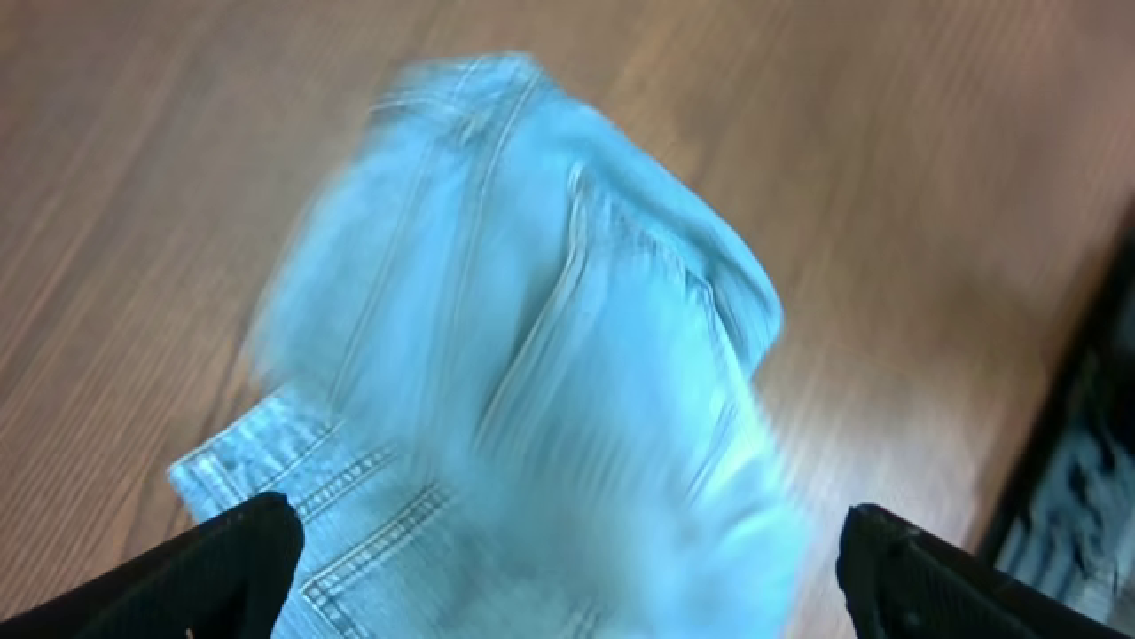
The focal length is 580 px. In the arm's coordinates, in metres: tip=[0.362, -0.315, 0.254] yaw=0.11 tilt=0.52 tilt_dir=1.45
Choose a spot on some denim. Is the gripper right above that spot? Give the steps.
Denim: at (506, 435)
Where the gripper would land: (512, 396)
Offset right in the picture ≈ -0.004 m
Offset up in the picture ≈ -0.024 m
Picture right, in the arm's axes = (cos(yaw), sin(yaw)) = (cos(0.11), sin(0.11)) = (0.994, 0.110)
Picture up, in the arm's axes = (-sin(yaw), cos(yaw)) = (-0.110, 0.994)
Move = offset right × picture right + offset up × picture up = -0.004 × (0.994, 0.110) + (-0.024) × (-0.110, 0.994) = (-0.001, -0.024) m
Target = tip + move = (0.362, -0.315) + (-0.001, -0.024) = (0.361, -0.339) m
Distance to move = √((-0.001)² + (-0.024)²) = 0.024 m
Lined up (within 0.02 m)? 0.024 ≥ 0.02, so no
